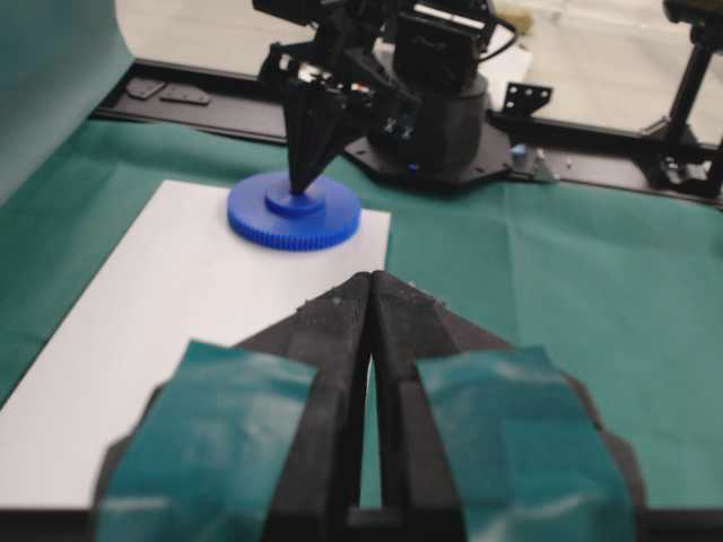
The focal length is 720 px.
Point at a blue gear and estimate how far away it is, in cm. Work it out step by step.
Pixel: (318, 219)
Endpoints: (229, 204), (358, 219)
Span in the image = √((358 - 229)² + (219 - 204)²) = 130 px
Real span ≈ 11.3 cm
Depth = focal length · real span / span in the image = 720 · 11.3 / 130 = 62.6 cm
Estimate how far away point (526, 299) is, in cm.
59.1
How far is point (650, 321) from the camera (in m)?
0.587
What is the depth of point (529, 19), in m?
3.605
